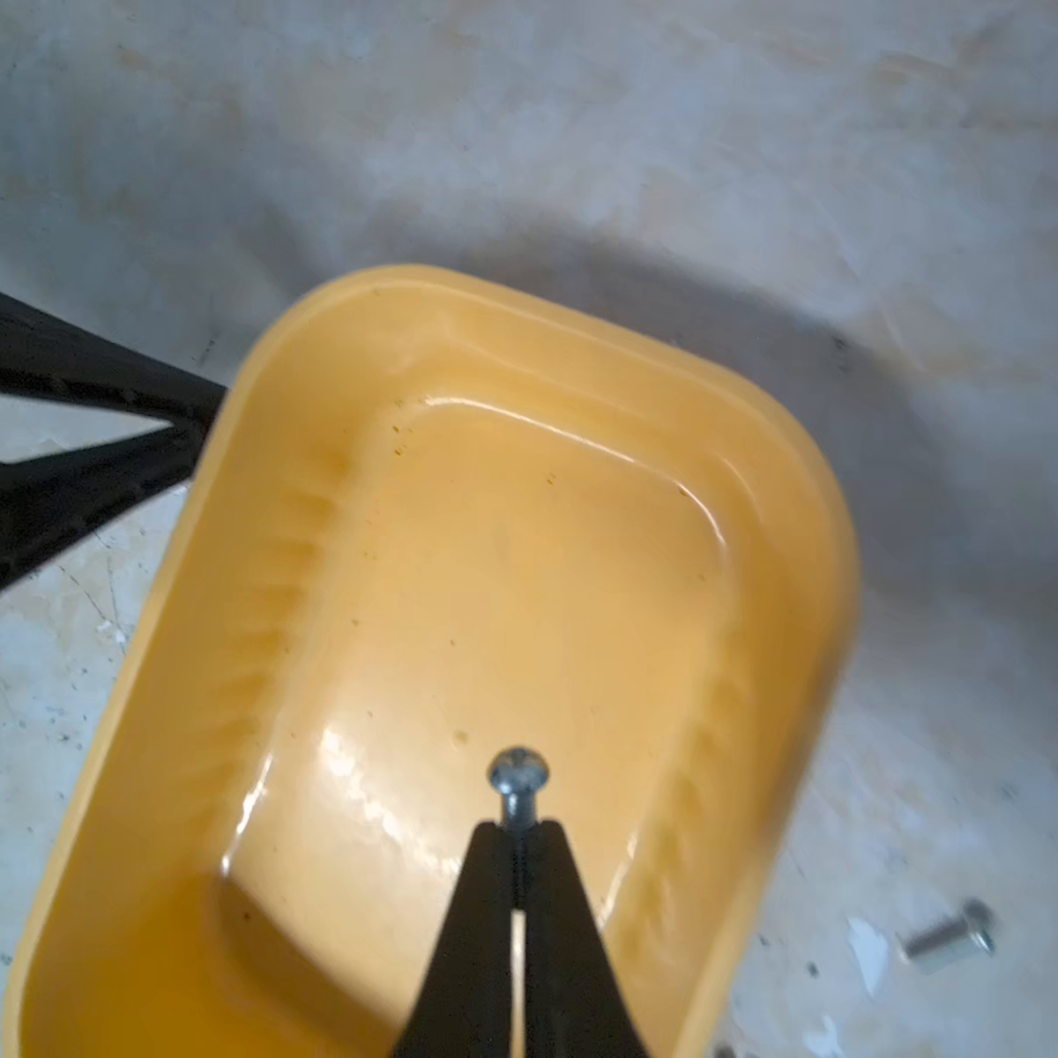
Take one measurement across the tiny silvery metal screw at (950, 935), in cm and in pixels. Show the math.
Physical size: about 2.7 cm
Endpoints: (903, 949), (992, 924)
Size in pixels = sqrt((992 - 903)^2 + (949 - 924)^2) = 92 px
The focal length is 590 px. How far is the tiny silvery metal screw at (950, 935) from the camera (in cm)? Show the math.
Distance from the camera = focal length * physical size / size in pixels = 590 * 2.7 / 92 = 17.3 cm
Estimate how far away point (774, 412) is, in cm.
13.2
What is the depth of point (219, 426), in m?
0.15
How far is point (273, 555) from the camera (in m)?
0.19
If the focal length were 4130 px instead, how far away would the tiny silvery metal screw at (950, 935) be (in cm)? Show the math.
Distance from the camera = focal length * physical size / size in pixels = 4130 * 2.7 / 92 = 121.2 cm
